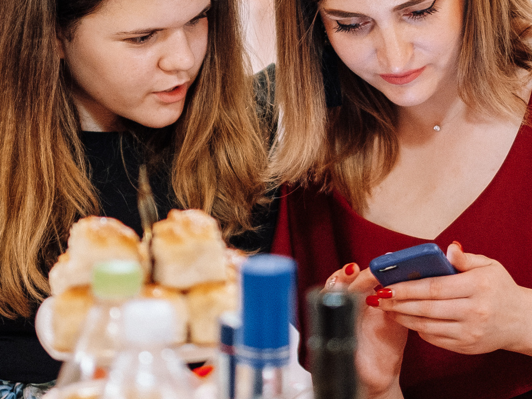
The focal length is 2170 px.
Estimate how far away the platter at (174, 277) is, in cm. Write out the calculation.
Endpoints: (38, 309), (238, 289)
True span ≈ 14.6 cm
Apparent span = sqrt((238 - 38)^2 + (309 - 289)^2) = 201 px
Distance = focal length * true span / apparent span = 2170 * 14.6 / 201 = 157.6 cm
